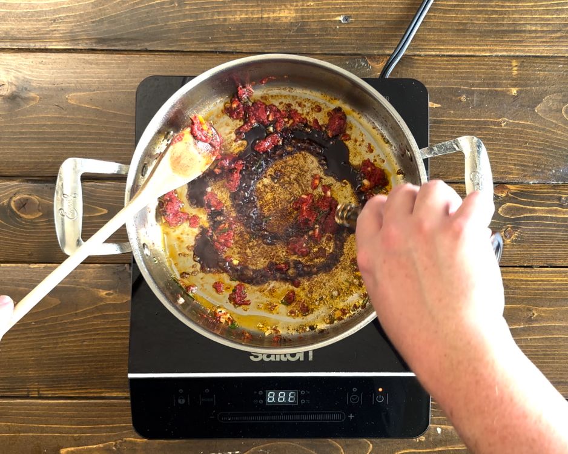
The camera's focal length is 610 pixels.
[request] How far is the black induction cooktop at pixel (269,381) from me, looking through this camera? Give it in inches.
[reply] 23.4 in
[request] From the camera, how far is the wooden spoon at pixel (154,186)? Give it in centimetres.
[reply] 55.2 cm
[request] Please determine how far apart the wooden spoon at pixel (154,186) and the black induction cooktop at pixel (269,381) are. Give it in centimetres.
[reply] 21.7 cm
